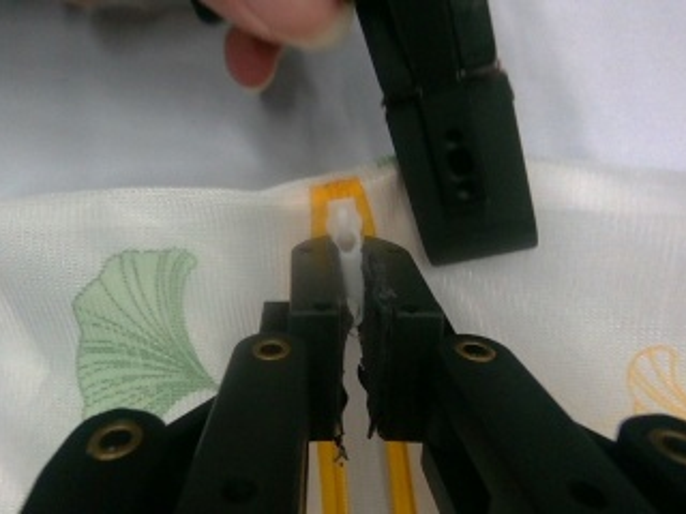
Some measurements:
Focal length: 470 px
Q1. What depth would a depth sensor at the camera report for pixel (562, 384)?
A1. around 14.4 cm

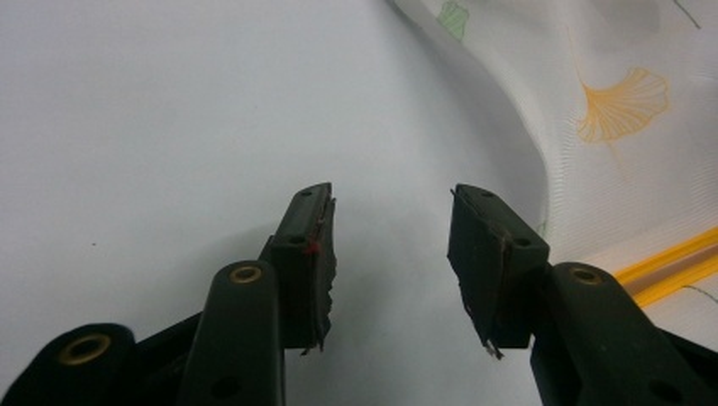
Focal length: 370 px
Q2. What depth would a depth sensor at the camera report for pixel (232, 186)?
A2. around 14.4 cm

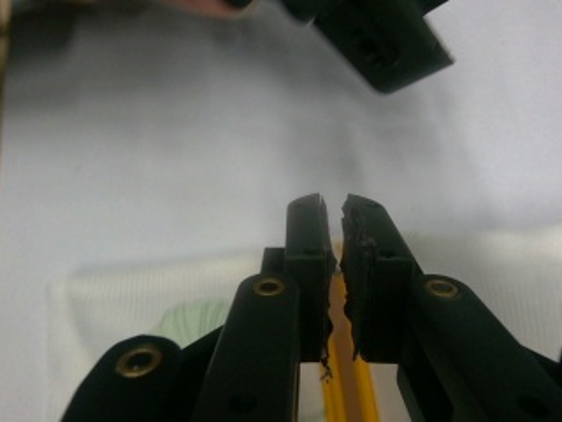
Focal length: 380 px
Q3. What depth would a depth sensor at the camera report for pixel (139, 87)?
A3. around 16.3 cm

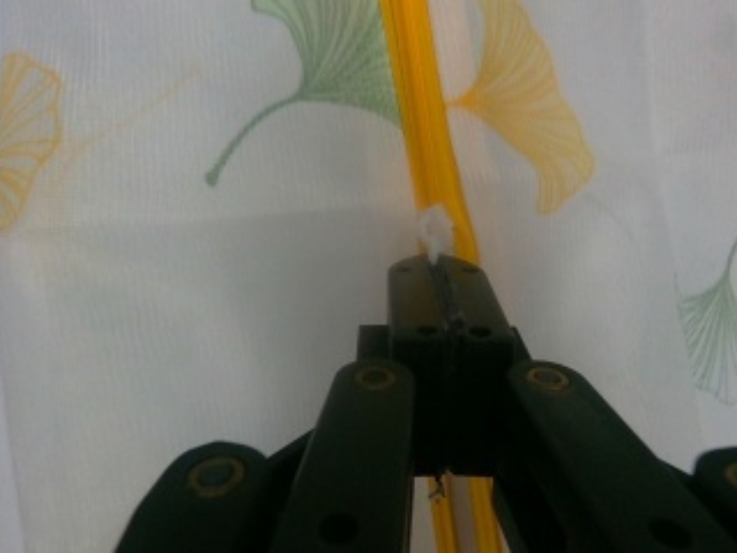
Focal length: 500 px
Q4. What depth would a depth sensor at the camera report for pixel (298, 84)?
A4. around 13.8 cm

